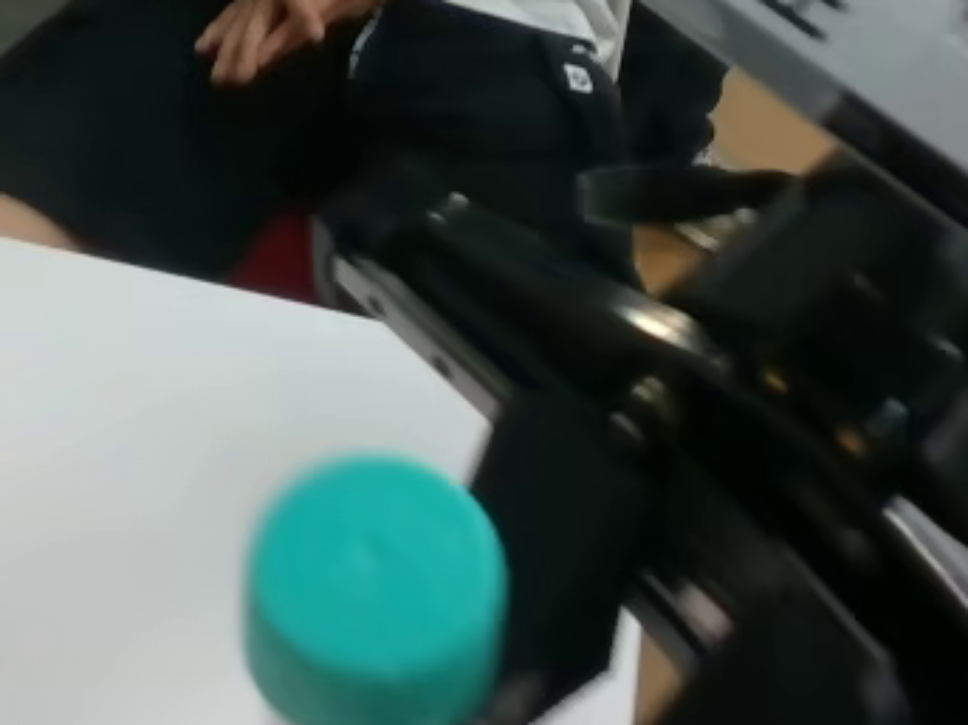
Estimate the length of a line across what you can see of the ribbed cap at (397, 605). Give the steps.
Physical size ≈ 2.1 cm
Edges: (250, 597), (504, 612)
Size in pixels = √((504 - 250)² + (612 - 597)²) = 254 px
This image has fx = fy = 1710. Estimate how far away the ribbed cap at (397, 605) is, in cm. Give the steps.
Distance from the camera = focal length × physical size / size in pixels = 1710 × 2.1 / 254 = 14.1 cm
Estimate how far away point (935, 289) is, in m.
0.230
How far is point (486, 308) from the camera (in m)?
0.247
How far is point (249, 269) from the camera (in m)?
1.047
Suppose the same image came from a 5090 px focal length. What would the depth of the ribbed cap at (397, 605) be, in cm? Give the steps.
Distance from the camera = focal length × physical size / size in pixels = 5090 × 2.1 / 254 = 42.1 cm
